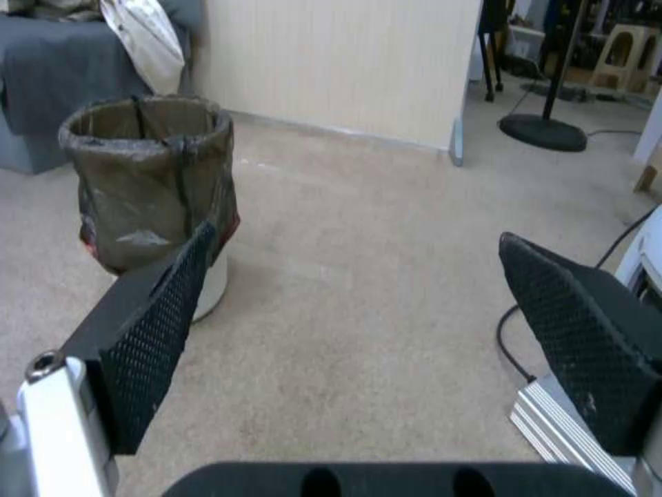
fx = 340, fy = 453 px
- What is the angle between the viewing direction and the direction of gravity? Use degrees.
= 61
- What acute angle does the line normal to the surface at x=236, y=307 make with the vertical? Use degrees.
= 0
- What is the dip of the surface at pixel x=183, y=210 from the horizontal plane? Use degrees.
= 86
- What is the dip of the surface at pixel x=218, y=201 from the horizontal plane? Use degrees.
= 82
